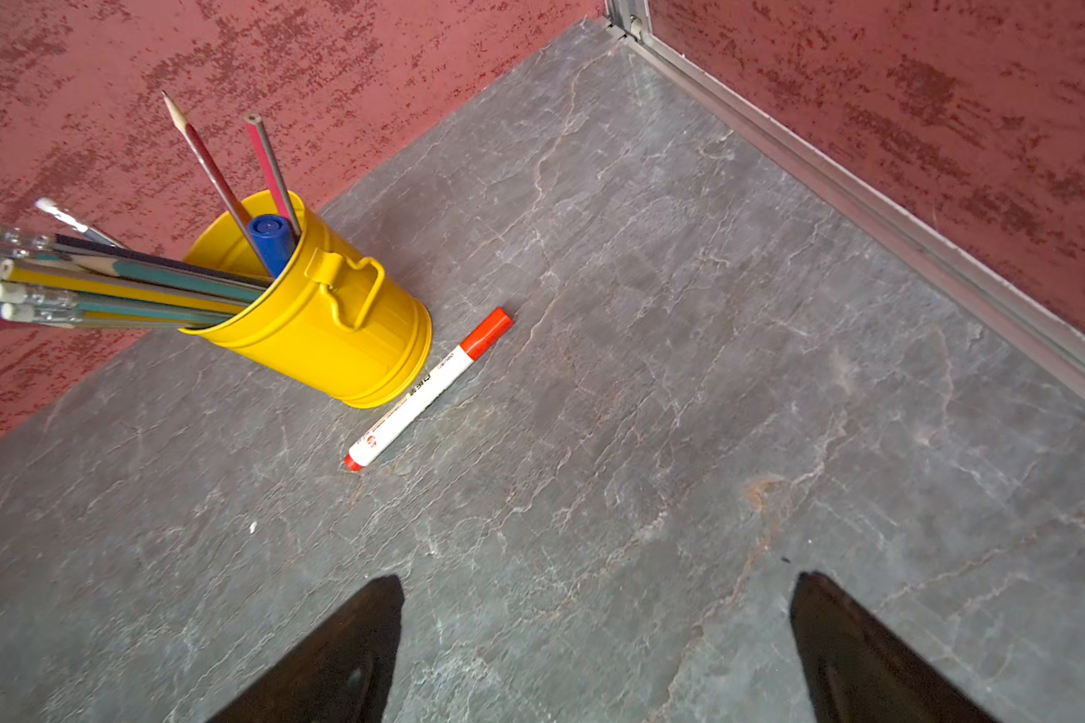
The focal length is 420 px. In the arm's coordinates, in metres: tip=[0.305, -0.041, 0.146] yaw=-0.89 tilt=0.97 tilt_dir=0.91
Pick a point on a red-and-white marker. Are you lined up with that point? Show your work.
Red-and-white marker: pixel (427, 388)
Going straight down, the gripper lands at: (677, 599)
Offset right in the picture ≈ -0.157 m
Offset up in the picture ≈ 0.119 m
Picture right, in the arm's axes = (cos(yaw), sin(yaw)) = (cos(-0.89), sin(-0.89)) = (0.629, -0.777)
Picture up, in the arm's axes = (-sin(yaw), cos(yaw)) = (0.777, 0.629)
Move = offset right × picture right + offset up × picture up = -0.157 × (0.629, -0.777) + 0.119 × (0.777, 0.629) = (-0.006, 0.197) m
New position = tip + move = (0.305, -0.041) + (-0.006, 0.197) = (0.299, 0.156) m
Distance to move = √((-0.006)² + 0.197²) = 0.197 m
Lined up (within 0.02 m)? 0.197 ≥ 0.02, so no
